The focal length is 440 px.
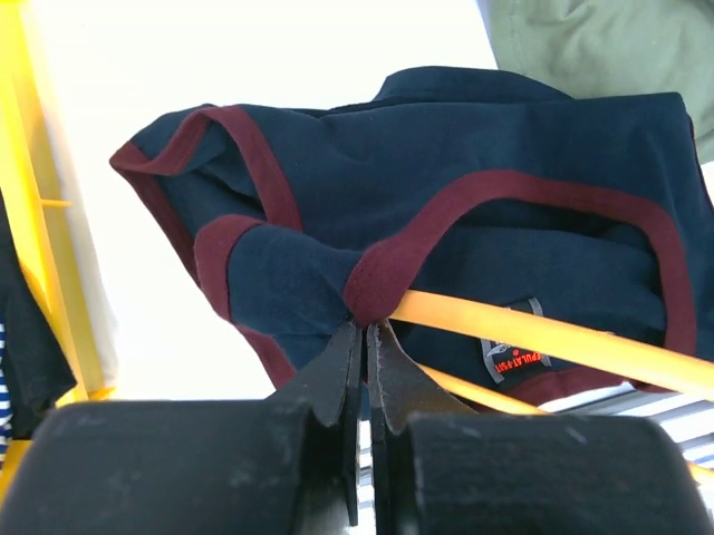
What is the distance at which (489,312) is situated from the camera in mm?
124

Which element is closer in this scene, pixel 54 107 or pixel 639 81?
pixel 54 107

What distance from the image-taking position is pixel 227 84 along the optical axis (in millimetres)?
287

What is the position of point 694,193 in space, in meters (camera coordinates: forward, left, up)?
(0.251, -0.193, 0.044)

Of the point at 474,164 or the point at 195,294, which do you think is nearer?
the point at 474,164

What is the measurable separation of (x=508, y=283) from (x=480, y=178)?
0.062m

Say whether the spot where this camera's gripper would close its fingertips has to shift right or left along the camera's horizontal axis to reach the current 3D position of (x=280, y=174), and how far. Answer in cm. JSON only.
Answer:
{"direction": "left", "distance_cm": 4.5}

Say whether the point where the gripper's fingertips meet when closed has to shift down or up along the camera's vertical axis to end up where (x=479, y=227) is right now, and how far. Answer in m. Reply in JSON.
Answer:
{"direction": "up", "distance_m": 0.041}

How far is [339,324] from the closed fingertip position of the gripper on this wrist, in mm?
11

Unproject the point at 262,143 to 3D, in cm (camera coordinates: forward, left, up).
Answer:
(23.0, 5.3, 6.6)

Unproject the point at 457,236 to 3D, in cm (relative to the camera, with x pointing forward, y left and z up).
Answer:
(23.4, -5.1, 1.7)

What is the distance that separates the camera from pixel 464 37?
0.303m

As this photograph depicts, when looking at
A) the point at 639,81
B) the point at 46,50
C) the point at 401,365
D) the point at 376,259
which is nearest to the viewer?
the point at 401,365

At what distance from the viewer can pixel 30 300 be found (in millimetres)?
223

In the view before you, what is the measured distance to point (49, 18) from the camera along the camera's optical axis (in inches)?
10.74

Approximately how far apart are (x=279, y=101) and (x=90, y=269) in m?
0.169

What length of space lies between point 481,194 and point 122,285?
0.240 meters

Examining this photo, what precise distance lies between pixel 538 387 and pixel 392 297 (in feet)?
0.489

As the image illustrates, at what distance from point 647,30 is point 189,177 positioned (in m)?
0.324

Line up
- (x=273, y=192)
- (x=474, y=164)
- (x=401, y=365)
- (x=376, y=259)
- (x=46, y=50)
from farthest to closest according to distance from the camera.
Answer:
(x=46, y=50) > (x=474, y=164) > (x=273, y=192) > (x=376, y=259) > (x=401, y=365)

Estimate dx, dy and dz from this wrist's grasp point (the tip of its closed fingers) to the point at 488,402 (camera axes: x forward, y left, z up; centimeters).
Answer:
(6.1, -6.0, -4.6)

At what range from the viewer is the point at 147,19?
0.909 ft

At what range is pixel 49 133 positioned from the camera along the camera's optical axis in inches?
10.97

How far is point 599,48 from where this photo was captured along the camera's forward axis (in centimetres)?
29.6

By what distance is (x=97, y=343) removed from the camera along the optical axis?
29.4 cm

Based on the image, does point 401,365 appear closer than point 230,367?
Yes

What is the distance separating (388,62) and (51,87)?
22.0 cm
